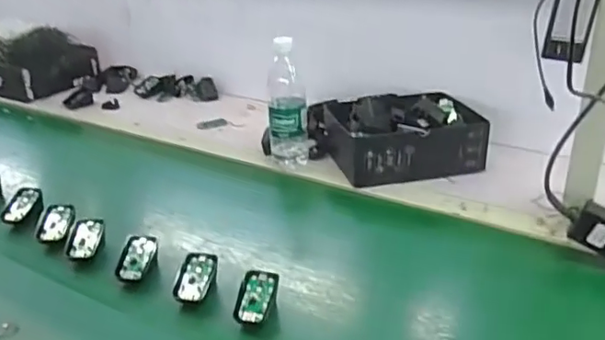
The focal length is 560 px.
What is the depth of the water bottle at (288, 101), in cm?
97.6
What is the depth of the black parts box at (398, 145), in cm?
99.2
